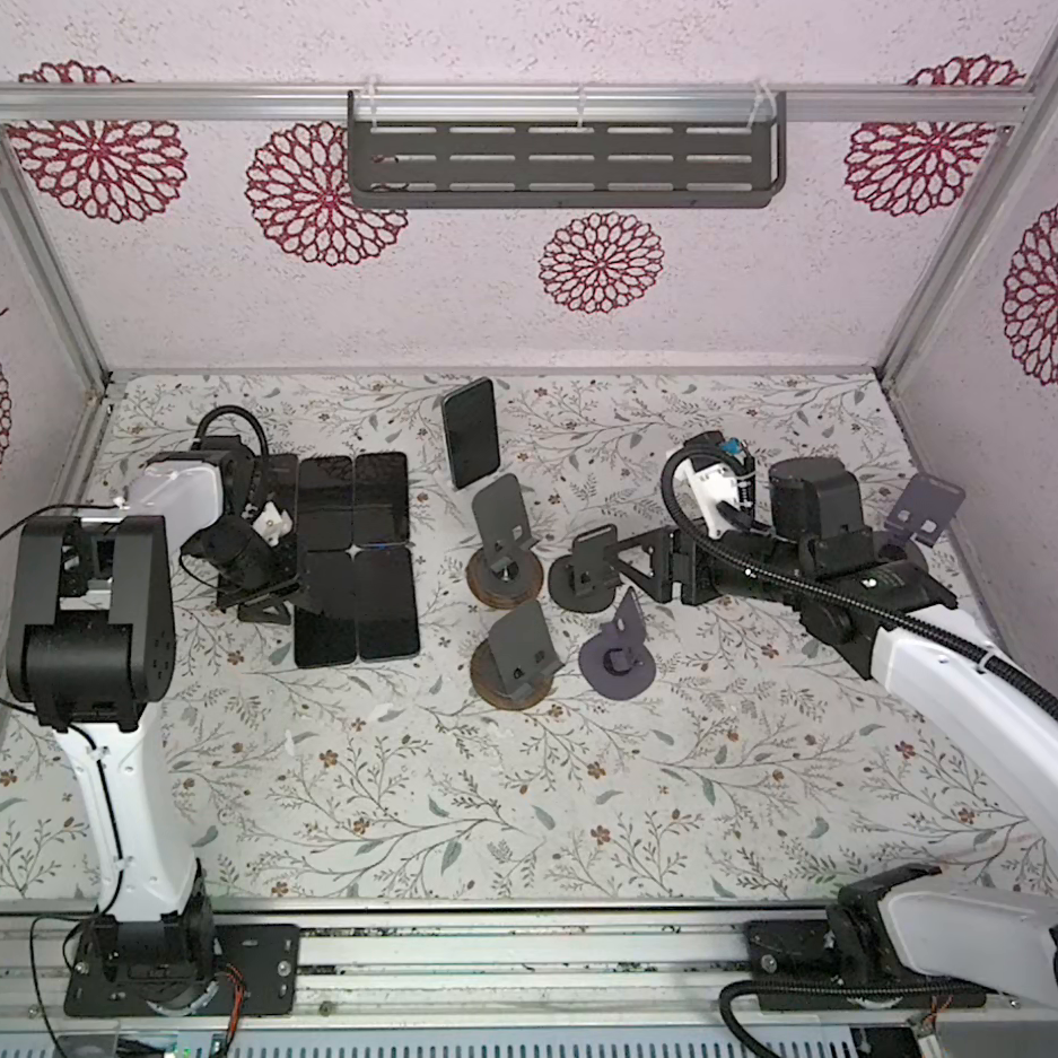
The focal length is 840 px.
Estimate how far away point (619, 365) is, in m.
1.277
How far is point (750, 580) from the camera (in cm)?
70.1
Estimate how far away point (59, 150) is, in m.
1.005
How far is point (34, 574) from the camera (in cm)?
55.9
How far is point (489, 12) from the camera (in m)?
0.885
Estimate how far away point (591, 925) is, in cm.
79.0
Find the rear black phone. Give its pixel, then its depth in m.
(470, 417), 1.005 m
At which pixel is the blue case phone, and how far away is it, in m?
(379, 492), 1.101 m
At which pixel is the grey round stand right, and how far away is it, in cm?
(920, 512), 98.2 cm
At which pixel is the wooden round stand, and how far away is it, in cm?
(515, 665), 87.5 cm
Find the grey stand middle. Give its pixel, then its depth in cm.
(586, 580), 96.3 cm
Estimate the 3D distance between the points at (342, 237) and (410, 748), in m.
0.645
